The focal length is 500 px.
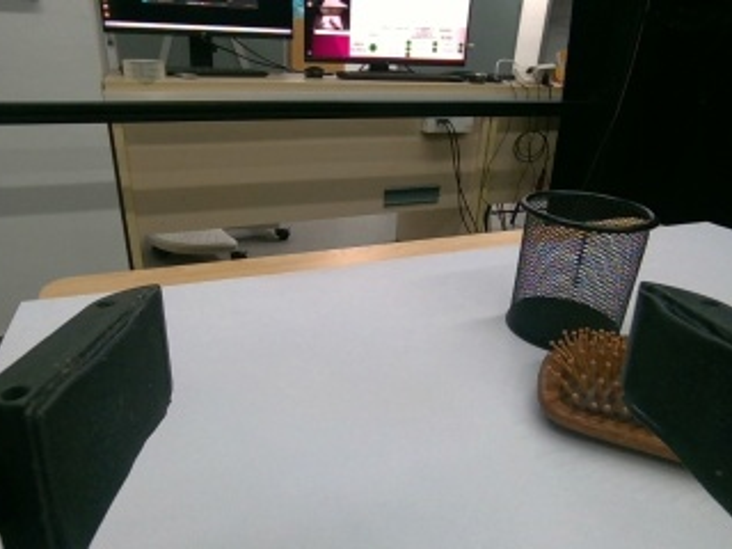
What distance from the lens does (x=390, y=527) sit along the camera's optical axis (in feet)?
0.719

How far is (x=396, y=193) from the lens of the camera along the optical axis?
66.13 inches

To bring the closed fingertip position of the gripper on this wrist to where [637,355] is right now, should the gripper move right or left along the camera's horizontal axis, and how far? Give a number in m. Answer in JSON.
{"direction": "right", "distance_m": 0.045}

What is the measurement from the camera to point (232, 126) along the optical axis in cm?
137.8

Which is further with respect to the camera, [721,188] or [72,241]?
[721,188]

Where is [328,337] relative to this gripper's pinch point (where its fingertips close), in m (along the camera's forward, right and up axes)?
(0.252, -0.032, -0.039)

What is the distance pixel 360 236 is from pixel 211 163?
105.2 centimetres

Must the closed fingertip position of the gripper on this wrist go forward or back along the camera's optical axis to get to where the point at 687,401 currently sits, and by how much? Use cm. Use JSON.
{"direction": "back", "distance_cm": 3.2}

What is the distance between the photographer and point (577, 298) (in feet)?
1.132

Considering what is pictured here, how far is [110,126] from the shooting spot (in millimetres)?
1262

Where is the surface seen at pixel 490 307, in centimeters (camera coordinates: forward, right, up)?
(42.4, 10.4, -2.8)

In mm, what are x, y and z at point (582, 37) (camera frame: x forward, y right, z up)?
(1392, 594, 655)

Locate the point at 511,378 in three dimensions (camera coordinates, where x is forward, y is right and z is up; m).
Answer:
(0.330, 0.095, -0.068)

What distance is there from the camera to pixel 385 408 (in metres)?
0.295

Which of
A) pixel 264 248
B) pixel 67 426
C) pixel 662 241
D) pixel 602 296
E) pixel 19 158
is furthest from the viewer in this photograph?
pixel 264 248

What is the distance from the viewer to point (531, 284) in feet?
1.191

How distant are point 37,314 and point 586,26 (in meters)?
1.506

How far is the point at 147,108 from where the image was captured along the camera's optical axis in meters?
1.001

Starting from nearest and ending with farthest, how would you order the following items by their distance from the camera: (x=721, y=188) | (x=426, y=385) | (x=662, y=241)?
(x=426, y=385) < (x=662, y=241) < (x=721, y=188)

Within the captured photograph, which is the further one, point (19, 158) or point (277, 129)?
point (277, 129)

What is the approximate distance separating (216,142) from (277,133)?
0.179 m

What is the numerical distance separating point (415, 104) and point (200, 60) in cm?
89.9

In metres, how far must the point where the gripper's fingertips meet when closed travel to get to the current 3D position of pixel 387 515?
0.151

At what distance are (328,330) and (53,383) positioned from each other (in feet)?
1.038

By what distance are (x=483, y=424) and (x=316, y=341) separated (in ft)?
0.432

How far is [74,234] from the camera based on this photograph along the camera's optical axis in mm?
1292

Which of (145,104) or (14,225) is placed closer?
(145,104)
